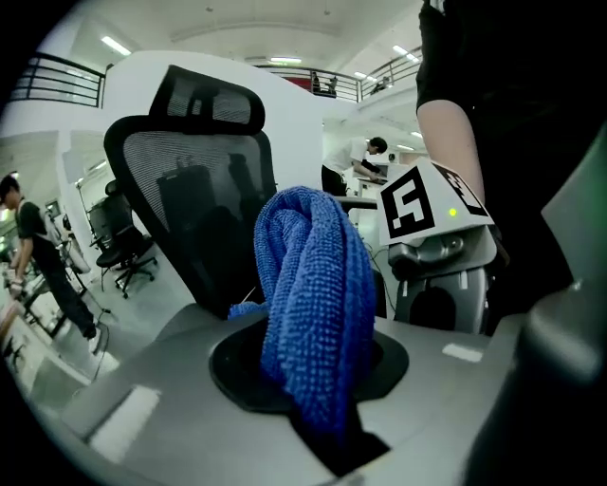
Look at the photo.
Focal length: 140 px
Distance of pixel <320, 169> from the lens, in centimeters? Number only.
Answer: 220.1
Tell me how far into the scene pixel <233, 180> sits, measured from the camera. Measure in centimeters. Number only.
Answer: 37.2
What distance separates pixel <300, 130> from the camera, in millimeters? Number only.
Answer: 1835
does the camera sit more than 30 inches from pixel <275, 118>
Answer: Yes
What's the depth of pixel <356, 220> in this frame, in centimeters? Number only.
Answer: 230.3
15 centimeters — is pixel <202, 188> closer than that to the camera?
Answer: No
